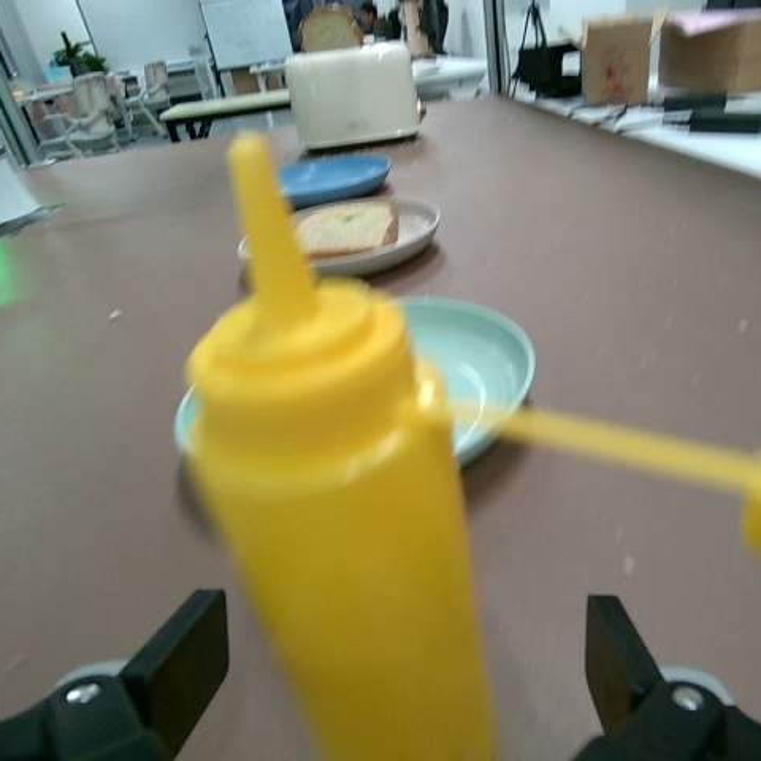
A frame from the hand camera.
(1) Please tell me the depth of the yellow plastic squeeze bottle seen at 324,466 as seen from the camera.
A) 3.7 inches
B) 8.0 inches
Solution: A
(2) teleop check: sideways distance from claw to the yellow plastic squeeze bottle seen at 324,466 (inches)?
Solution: 0.4 inches left.
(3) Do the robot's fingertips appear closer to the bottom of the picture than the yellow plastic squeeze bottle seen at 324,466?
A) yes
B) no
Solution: A
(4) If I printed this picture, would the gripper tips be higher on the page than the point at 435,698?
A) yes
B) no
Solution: A
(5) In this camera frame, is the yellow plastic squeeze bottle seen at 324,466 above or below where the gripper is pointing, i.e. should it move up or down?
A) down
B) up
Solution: B
